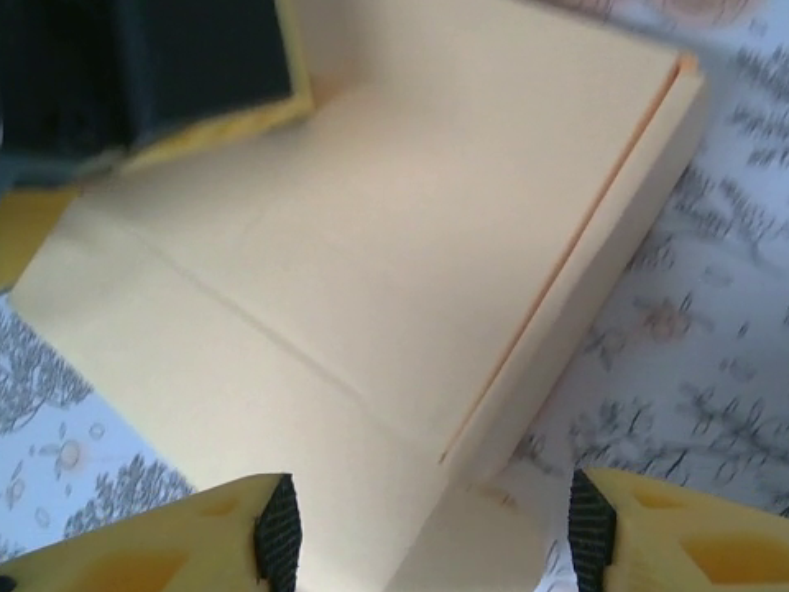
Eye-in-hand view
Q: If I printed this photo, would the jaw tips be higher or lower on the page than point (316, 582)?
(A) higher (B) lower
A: (A)
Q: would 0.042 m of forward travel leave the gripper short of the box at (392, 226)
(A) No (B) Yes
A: (B)
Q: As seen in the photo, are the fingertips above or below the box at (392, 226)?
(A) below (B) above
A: (A)
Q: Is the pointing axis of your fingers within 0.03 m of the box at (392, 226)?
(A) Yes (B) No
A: (A)
